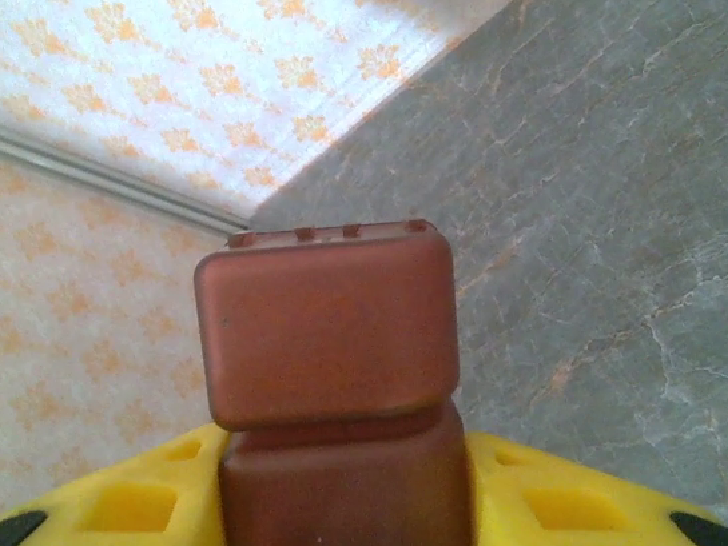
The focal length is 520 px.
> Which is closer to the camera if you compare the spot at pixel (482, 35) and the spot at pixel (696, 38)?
spot at pixel (696, 38)
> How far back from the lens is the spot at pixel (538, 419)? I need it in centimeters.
32.3
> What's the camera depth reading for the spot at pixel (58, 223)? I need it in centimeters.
73.2
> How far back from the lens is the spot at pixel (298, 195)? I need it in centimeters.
72.6
